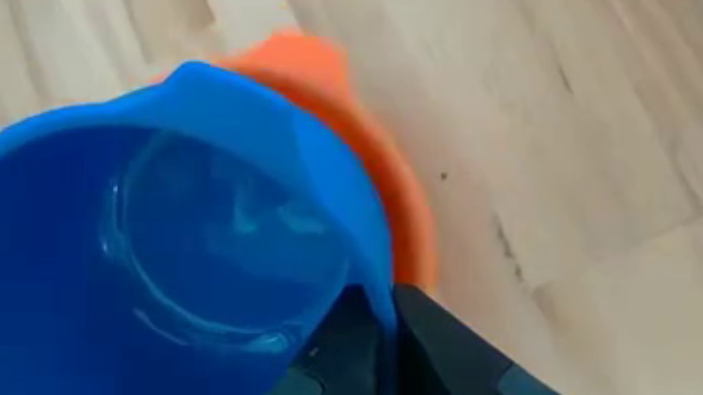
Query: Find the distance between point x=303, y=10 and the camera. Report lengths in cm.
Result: Roughly 18.1 centimeters
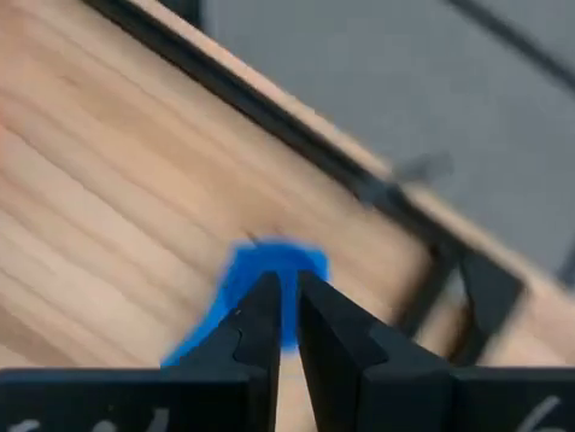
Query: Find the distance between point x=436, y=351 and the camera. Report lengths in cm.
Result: Roughly 35.2 centimeters
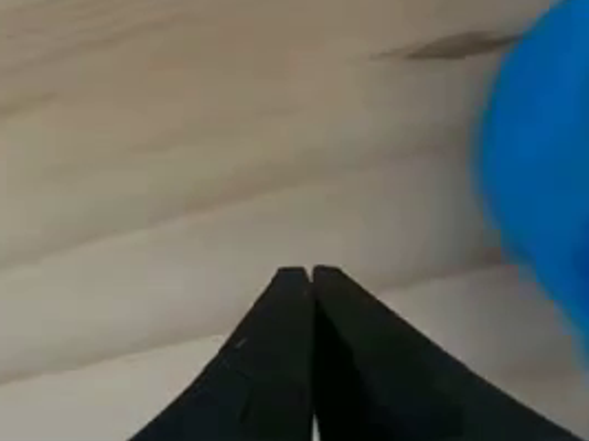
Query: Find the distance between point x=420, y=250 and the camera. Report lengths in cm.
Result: Roughly 17.2 centimeters
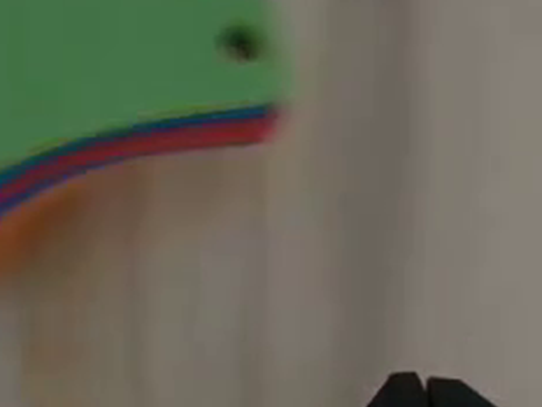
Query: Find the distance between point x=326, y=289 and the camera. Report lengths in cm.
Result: Roughly 23.3 centimeters
